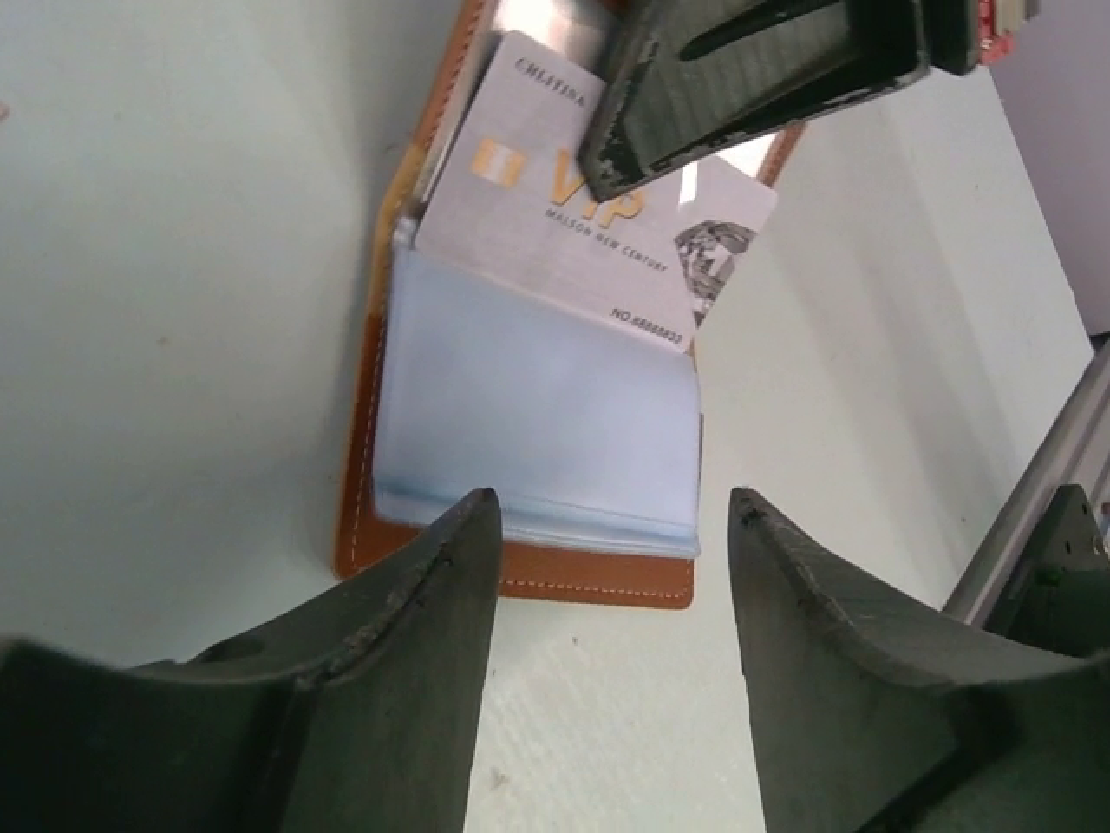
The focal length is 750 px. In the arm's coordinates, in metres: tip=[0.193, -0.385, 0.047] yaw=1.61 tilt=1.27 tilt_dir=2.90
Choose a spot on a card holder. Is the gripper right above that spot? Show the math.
Card holder: at (554, 573)
Where the gripper would land: (522, 525)
Gap right in the image ≈ 0.012 m
Gap up in the image ≈ -0.010 m
Image right, in the arm's axes = (cos(yaw), sin(yaw)) = (cos(1.61), sin(1.61)) = (-0.039, 0.999)
Image up, in the arm's axes = (-sin(yaw), cos(yaw)) = (-0.999, -0.039)
Move = gap right × image right + gap up × image up = 0.012 × (-0.039, 0.999) + (-0.010) × (-0.999, -0.039) = (0.010, 0.012) m
Target = tip + move = (0.193, -0.385) + (0.010, 0.012) = (0.203, -0.373) m
Length of the move = √(0.010² + 0.012²) = 0.016 m
Lined up (within 0.02 m)? 0.016 < 0.02, so yes
